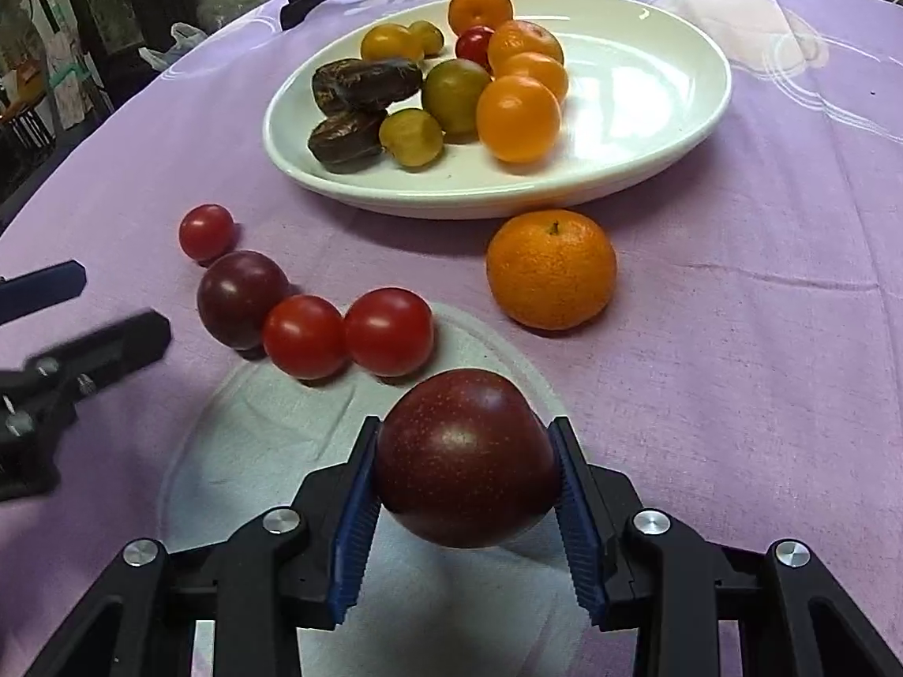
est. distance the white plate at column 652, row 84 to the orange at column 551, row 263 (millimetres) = 166
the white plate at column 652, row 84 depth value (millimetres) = 242
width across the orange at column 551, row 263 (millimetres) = 43
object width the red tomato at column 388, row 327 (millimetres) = 29
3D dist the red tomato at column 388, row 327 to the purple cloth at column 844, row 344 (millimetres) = 166
